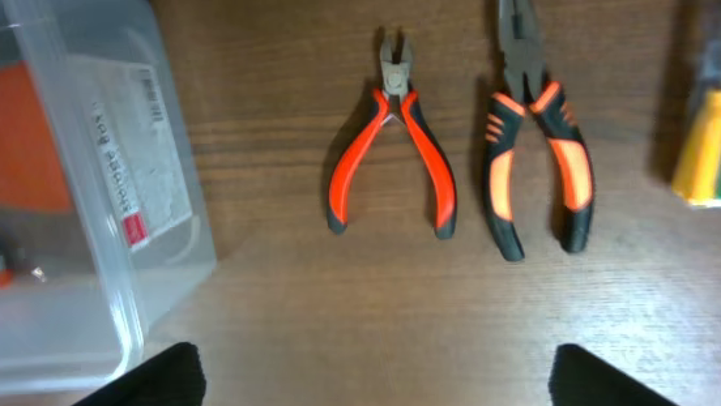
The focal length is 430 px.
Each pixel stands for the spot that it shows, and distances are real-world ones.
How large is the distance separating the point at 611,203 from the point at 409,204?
0.111m

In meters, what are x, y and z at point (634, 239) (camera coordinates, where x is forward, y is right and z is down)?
(0.230, 0.153, 0.020)

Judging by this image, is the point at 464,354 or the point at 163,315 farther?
the point at 464,354

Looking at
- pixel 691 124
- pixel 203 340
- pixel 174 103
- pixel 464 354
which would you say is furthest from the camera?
pixel 203 340

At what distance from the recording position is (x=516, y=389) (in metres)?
0.264

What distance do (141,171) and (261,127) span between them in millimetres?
72

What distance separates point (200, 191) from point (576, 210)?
0.701 feet

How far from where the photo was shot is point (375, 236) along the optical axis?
0.830ft

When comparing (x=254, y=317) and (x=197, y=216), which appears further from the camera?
(x=254, y=317)

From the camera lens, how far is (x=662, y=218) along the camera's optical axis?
0.225 metres

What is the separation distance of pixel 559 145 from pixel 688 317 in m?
0.135

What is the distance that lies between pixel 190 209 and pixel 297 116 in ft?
0.262

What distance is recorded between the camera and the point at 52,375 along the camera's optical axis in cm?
18.3

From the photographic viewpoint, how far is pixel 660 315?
0.239 meters

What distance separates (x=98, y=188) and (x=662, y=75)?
10.40 inches

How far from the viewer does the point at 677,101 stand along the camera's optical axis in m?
0.210

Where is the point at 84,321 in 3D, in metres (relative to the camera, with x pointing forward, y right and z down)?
(0.227, -0.146, 0.063)

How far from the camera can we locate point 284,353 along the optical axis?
28.3 cm

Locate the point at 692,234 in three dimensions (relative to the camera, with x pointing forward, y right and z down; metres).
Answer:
(0.225, 0.183, 0.017)

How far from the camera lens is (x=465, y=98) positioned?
0.226 m

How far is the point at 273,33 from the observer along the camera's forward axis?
23.3 centimetres

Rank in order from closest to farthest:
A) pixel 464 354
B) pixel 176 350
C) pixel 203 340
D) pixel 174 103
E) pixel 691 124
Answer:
pixel 176 350 < pixel 691 124 < pixel 174 103 < pixel 464 354 < pixel 203 340
